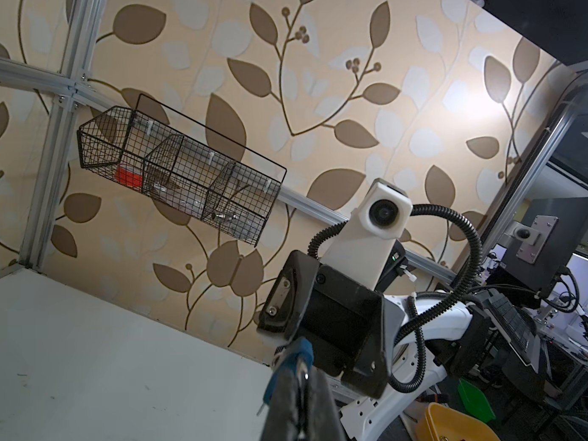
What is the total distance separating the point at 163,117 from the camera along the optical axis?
2.178ft

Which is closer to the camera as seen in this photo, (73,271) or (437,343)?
(437,343)

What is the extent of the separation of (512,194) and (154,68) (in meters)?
0.879

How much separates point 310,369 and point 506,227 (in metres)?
0.798

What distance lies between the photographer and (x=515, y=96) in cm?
65.0

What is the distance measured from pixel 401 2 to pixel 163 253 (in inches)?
31.00

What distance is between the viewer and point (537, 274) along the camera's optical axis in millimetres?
623

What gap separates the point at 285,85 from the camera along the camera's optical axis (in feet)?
2.133

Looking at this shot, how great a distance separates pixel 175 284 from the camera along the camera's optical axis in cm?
77.6

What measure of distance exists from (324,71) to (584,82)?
56.1cm

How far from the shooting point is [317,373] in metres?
0.090

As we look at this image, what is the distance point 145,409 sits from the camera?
1.715 ft

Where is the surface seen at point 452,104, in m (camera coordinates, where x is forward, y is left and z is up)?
(0.655, -0.372, 0.253)

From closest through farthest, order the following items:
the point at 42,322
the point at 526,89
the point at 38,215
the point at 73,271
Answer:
the point at 42,322
the point at 526,89
the point at 38,215
the point at 73,271

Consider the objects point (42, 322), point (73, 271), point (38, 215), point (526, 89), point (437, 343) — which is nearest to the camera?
point (437, 343)

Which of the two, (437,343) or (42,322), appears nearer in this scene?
(437,343)

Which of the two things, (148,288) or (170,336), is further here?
(148,288)

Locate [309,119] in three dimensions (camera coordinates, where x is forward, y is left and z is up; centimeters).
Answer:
(66.5, -3.8, 21.8)

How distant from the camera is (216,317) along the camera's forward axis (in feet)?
2.617

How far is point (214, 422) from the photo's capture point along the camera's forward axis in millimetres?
555

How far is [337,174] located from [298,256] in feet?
1.651

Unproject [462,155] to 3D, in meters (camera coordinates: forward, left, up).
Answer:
(0.681, -0.414, 0.149)

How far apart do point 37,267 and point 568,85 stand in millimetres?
1348
